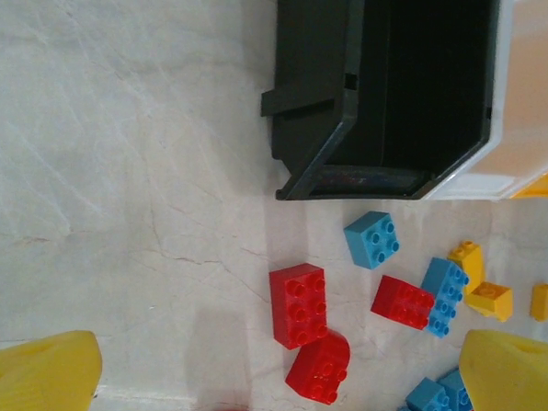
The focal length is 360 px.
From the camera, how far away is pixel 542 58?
0.294 m

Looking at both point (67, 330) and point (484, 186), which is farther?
point (484, 186)

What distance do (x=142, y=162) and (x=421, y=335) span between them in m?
0.287

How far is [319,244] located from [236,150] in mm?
91

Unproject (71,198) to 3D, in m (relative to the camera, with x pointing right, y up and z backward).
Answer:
(-0.099, 0.004, -0.176)

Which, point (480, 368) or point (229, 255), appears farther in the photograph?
point (229, 255)

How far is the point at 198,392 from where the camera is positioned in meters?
0.218

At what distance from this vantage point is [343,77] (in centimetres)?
15.9

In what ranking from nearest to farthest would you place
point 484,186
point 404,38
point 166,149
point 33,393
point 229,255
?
point 33,393
point 166,149
point 229,255
point 404,38
point 484,186

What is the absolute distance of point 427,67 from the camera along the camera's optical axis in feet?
0.818

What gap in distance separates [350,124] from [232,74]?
87 mm

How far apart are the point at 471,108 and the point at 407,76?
57 mm

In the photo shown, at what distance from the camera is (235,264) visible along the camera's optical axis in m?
0.225

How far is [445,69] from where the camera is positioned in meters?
0.238

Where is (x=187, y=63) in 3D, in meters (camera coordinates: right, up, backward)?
(-0.048, 0.078, -0.200)

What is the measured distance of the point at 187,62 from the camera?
0.654 feet

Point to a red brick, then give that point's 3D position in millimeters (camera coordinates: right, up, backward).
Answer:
[299, 305], at (16, -64, -228)

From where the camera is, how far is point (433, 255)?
32.9 cm
